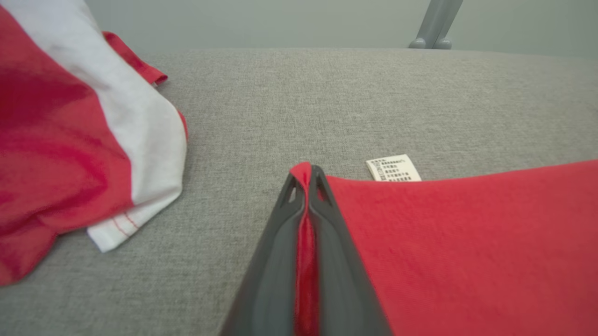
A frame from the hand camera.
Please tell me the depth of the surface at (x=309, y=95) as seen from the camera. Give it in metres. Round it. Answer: 0.17 m
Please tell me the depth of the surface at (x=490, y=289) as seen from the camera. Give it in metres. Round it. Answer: 0.09 m
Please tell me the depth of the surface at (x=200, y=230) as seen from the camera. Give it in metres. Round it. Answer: 0.11 m
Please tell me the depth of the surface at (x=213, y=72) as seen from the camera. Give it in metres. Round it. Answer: 0.20 m
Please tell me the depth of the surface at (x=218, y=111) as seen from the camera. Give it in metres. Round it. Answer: 0.16 m
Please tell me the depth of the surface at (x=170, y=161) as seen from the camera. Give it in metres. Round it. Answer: 0.11 m
